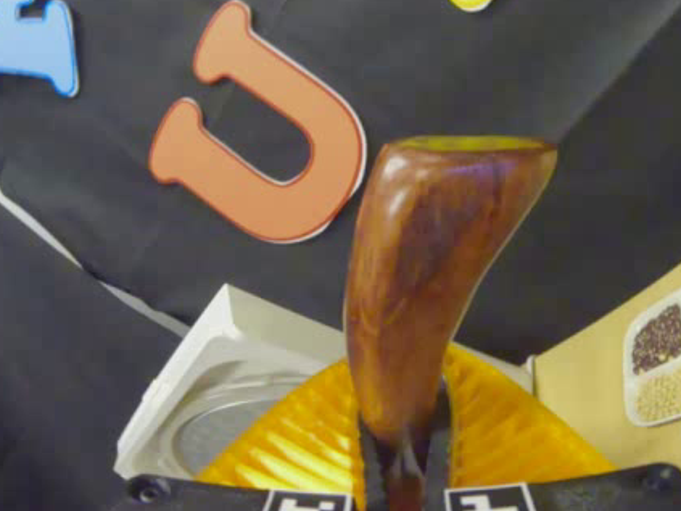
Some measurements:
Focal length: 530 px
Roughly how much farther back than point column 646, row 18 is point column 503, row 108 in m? About 0.119m.
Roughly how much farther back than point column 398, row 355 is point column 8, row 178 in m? About 0.692m.
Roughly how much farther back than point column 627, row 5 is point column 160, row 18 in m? About 0.168m.
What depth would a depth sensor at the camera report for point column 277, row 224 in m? About 0.697m.
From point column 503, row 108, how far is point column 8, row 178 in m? About 0.836m.
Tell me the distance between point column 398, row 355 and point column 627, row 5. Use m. About 0.532m.
